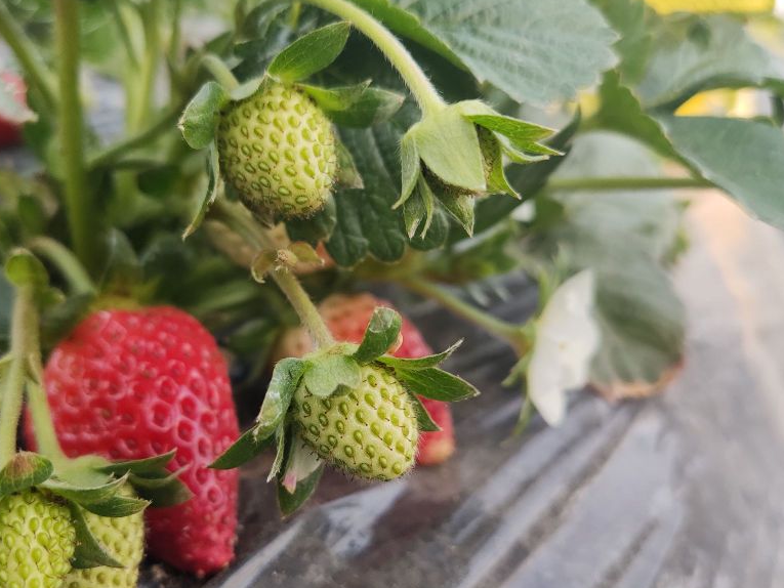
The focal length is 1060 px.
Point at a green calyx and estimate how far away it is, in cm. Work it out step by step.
Location: (346, 412)
Edges: (213, 467), (455, 346)
Apparent size = √((455 - 213)² + (467 - 346)²) = 271 px
Real size ≈ 3.4 cm
Distance = focal length × real size / apparent size = 1060 × 3.4 / 271 = 13.3 cm
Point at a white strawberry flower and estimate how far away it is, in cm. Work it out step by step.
Location: (564, 346)
Edges: (545, 420), (584, 270)
Apparent size = √((584 - 545)² + (420 - 270)²) = 155 px
Real size ≈ 2.9 cm
Distance = focal length × real size / apparent size = 1060 × 2.9 / 155 = 19.8 cm
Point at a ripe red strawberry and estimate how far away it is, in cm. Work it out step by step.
Location: (152, 418)
Edges: (98, 311), (228, 563)
Apparent size = √((228 - 98)² + (563 - 311)²) = 284 px
Real size ≈ 4.1 cm
Distance = focal length × real size / apparent size = 1060 × 4.1 / 284 = 15.3 cm
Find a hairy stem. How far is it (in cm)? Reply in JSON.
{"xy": [15, 375], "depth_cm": 14.2}
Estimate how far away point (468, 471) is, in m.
0.200
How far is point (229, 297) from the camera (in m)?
0.184
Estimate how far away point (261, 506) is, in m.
0.177
